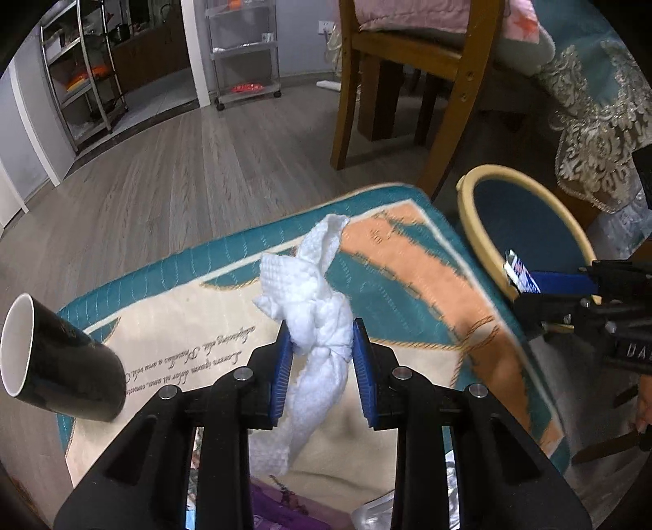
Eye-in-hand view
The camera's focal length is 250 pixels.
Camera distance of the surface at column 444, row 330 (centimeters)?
The camera is 19.4 cm from the surface at column 444, row 330.
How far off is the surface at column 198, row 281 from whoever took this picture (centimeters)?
Approximately 21.6 cm.
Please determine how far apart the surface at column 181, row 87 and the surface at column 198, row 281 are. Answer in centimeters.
I get 230.5 cm.
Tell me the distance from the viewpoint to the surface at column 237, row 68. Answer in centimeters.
Roughly 98.3 cm.
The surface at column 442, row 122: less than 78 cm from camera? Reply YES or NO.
YES
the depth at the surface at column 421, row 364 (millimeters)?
Estimated at 181 mm.
